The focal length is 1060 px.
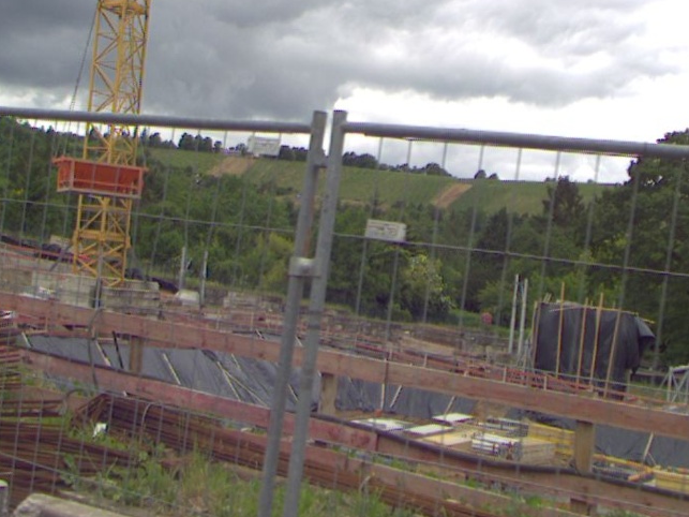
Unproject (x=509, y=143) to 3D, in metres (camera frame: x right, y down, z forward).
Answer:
(0.45, -0.30, 2.93)

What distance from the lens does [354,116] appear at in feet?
9.84

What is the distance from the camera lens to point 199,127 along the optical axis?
3.40m

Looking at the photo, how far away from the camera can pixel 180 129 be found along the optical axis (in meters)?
3.44

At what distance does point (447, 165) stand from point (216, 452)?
4.82 metres

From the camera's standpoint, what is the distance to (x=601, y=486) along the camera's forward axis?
679cm

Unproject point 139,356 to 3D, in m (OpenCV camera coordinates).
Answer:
(-1.75, 0.80, 8.91)

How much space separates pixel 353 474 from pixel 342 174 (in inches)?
190

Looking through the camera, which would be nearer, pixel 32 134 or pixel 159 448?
pixel 32 134

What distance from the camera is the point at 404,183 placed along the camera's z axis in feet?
9.98

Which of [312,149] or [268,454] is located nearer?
[312,149]

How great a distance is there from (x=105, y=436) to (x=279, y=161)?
183 inches

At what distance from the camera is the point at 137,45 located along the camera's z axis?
156 ft

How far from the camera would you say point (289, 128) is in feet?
10.6

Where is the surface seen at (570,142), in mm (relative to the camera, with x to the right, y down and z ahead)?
(606, -300, 2887)

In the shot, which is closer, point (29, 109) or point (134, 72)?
point (29, 109)

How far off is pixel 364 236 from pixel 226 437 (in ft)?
18.3

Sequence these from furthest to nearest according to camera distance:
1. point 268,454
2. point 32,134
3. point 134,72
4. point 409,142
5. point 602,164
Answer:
point 134,72
point 268,454
point 32,134
point 409,142
point 602,164

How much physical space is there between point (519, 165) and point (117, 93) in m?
45.5

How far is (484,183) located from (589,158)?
11.3 inches

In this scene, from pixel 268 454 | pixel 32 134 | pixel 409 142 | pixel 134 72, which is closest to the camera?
pixel 409 142

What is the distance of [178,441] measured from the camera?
758cm

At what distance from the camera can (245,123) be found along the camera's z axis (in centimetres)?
329
